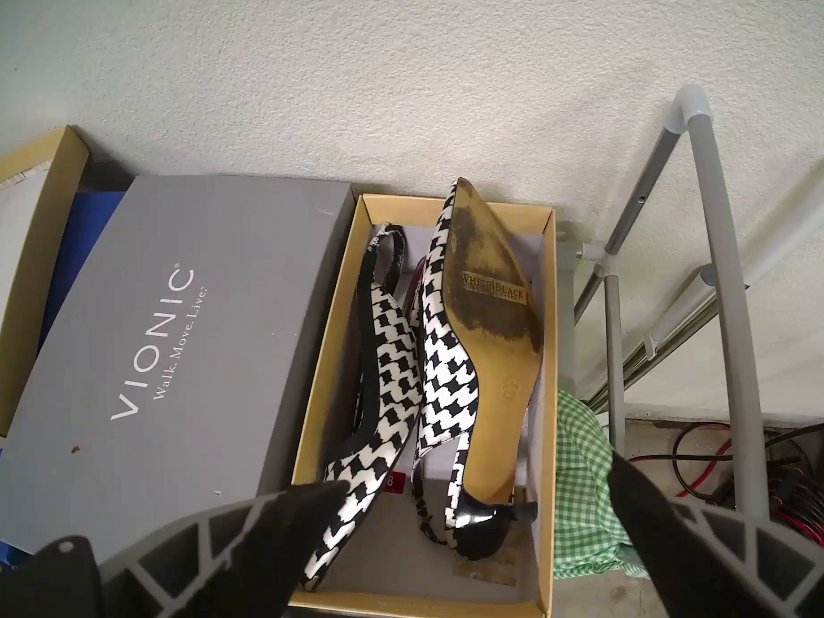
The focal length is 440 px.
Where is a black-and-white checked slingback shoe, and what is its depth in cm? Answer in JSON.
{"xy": [482, 330], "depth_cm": 26.9}
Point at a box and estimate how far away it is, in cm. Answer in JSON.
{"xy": [390, 571], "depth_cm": 29.9}
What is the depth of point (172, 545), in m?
0.07
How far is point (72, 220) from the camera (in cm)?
30.9
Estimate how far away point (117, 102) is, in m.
0.29
